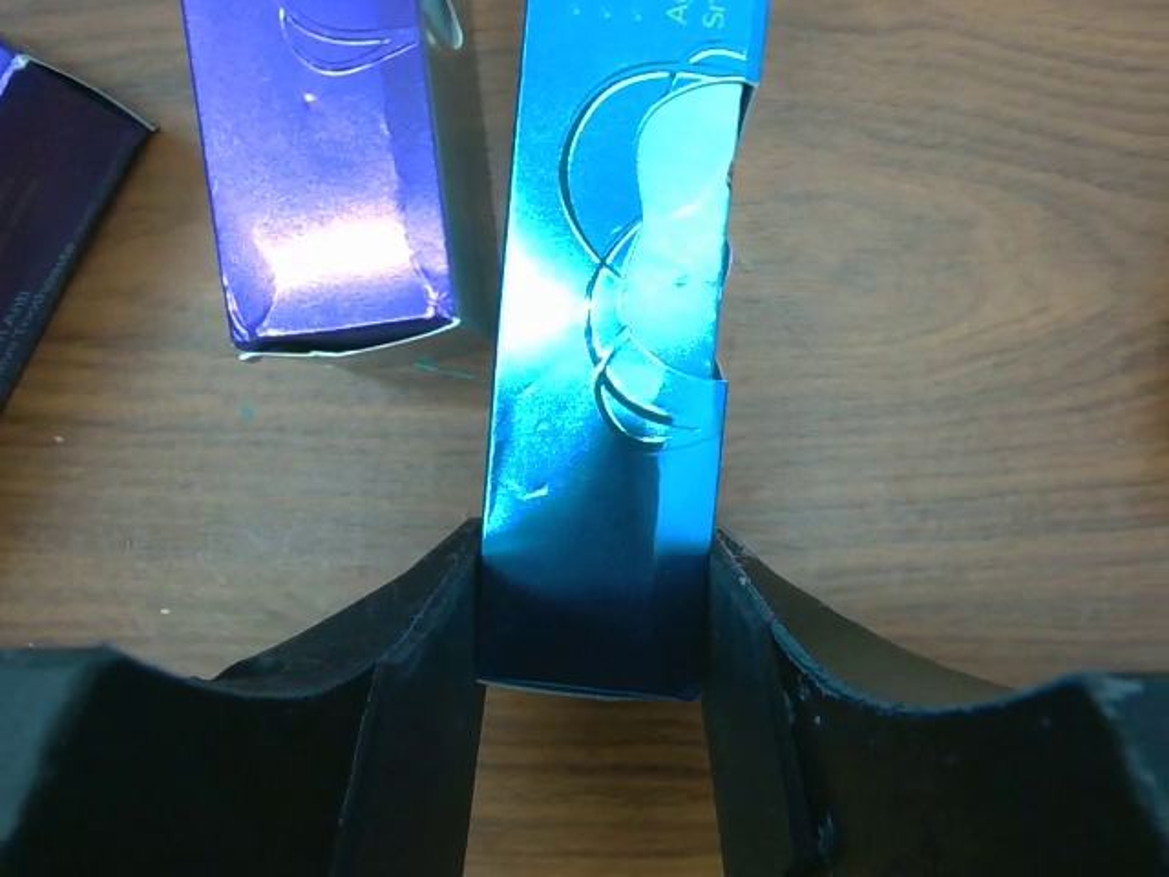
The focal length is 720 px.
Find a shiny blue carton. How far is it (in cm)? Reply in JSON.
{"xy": [634, 90], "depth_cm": 12.5}
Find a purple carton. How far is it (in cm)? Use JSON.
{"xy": [338, 105], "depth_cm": 11.7}
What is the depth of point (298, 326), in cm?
11.9
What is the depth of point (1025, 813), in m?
0.039
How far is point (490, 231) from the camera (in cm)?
15.8
